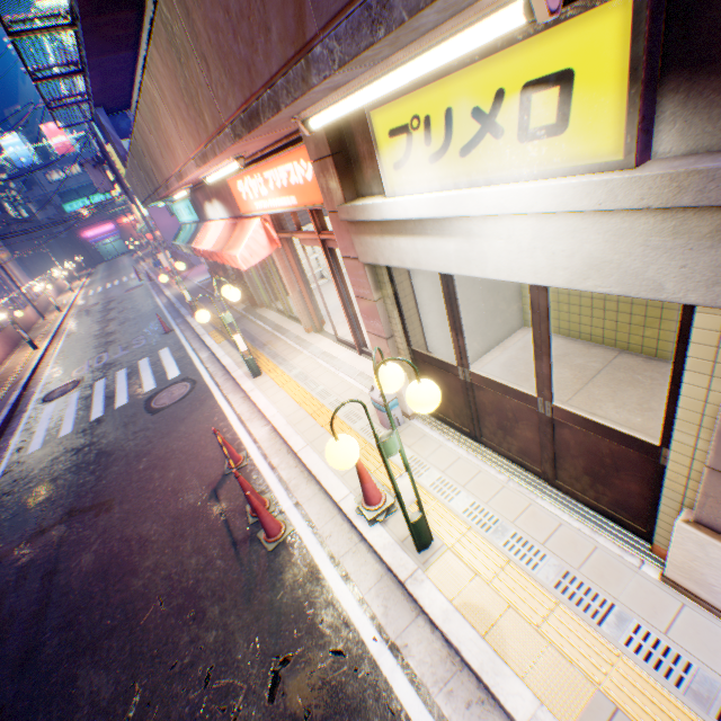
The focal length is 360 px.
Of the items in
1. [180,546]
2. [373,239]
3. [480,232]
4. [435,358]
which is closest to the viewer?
[480,232]

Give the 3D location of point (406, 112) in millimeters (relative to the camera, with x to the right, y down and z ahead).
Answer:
(357, -1943, 2820)

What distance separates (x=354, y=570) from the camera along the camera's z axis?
417cm

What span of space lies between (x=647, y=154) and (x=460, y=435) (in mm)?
3866

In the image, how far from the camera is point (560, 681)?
2.77 m

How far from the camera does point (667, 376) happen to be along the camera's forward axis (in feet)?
16.2

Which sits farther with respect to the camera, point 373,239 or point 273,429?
point 273,429

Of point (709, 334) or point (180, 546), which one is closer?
point (709, 334)

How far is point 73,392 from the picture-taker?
12086 mm

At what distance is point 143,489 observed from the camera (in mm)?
6613

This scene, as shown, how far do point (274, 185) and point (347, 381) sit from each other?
3.71 m

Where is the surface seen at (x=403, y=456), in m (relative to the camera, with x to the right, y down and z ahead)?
(0.40, 0.89, 3.32)

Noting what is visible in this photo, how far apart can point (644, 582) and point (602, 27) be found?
3990 mm

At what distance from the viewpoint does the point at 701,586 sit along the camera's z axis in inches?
110

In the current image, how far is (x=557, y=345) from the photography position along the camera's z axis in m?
6.21

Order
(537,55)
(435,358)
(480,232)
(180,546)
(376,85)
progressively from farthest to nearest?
(180,546) → (435,358) → (480,232) → (376,85) → (537,55)

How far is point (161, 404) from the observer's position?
30.6 feet

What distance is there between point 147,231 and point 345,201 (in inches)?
1061

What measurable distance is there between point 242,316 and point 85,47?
7.48 metres

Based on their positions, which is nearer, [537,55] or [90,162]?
[537,55]

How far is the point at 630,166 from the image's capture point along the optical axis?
186 centimetres

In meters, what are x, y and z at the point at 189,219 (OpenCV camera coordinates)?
(-6.18, -5.12, 13.05)

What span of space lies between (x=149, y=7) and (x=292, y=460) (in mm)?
9051
